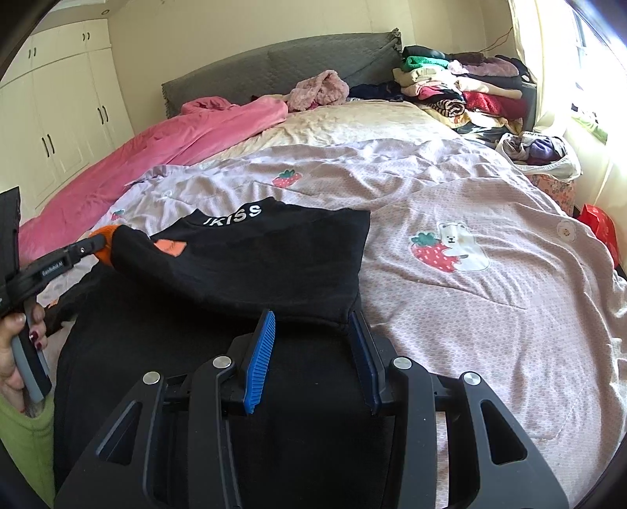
- which of pixel (296, 297) and the sleeve at (255, 266) does the camera see from farther away
Reply in plain English.
- I'd go with the sleeve at (255, 266).
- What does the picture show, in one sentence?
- Hand-held grippers are being used to handle a black garment on a bed, with a stack of folded clothes in the background.
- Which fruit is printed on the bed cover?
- Strawberry
- Can you tell if pixel (199, 435) is closer to the camera than the lilac strawberry-print cover at (470, 243)? (yes/no)
- Yes.
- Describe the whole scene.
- A bedroom is seen from behind a black gripper with blue pads, with a black garment lying on a pale bed cover and another hand-held gripper grasping it at the left. A pink cloth lies along the left side of the bed, and a pile of folded clothes sits at the far right corner. White cupboards stand at the left, and curtains hang by a window on the right.
